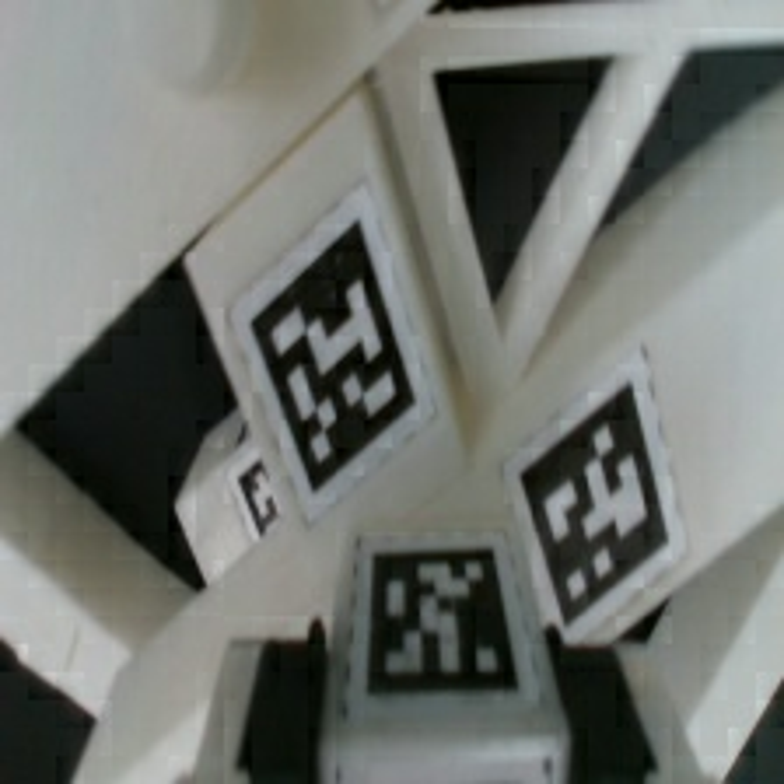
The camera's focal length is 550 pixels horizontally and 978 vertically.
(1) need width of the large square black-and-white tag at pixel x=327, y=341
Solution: 2.8 cm
